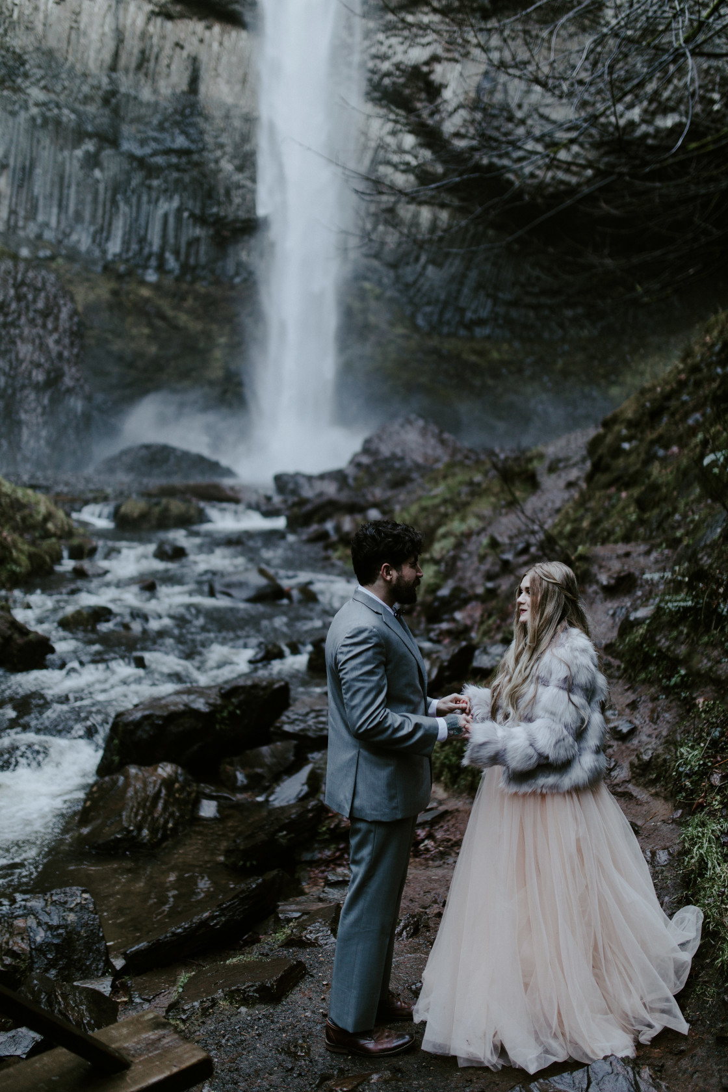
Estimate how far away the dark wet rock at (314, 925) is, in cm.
384.2
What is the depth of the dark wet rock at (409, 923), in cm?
375.2
